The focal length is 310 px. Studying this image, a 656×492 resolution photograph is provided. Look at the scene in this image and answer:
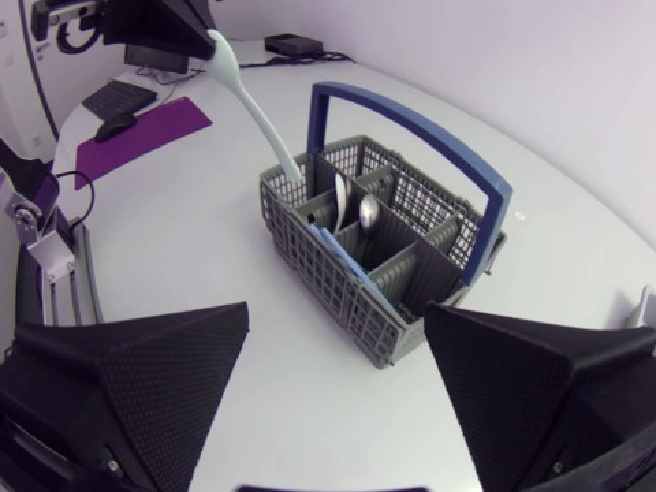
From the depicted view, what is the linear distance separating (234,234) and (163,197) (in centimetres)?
17.2

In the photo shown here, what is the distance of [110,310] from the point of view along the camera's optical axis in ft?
1.088

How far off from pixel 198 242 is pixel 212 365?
1.205 feet

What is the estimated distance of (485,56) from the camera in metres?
0.579

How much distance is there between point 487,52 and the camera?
570 mm

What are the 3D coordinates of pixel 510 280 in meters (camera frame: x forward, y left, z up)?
(0.372, -0.249, -0.051)

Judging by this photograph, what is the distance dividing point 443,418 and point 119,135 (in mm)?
867

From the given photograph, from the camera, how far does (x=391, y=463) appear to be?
0.781 ft

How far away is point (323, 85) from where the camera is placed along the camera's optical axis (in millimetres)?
262

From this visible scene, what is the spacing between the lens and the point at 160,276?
0.371 meters

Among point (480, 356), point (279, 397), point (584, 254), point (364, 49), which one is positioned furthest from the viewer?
point (364, 49)

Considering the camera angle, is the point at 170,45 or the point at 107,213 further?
the point at 107,213

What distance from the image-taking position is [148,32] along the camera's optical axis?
13.0 cm

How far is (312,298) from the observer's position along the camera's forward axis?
35.8 cm

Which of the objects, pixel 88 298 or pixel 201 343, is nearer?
pixel 201 343

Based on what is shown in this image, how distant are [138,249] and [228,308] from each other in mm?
396

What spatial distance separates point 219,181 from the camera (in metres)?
0.497

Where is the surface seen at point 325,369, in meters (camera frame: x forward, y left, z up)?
(0.304, 0.003, -0.128)

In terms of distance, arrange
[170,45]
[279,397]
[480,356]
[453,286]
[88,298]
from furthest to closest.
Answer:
[88,298], [279,397], [453,286], [170,45], [480,356]

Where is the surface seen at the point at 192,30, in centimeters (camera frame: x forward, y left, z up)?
(12.5, 7.5, 11.4)

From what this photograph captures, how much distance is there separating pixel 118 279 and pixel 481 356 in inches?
17.55

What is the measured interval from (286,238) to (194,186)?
255 mm

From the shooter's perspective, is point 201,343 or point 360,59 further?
point 360,59
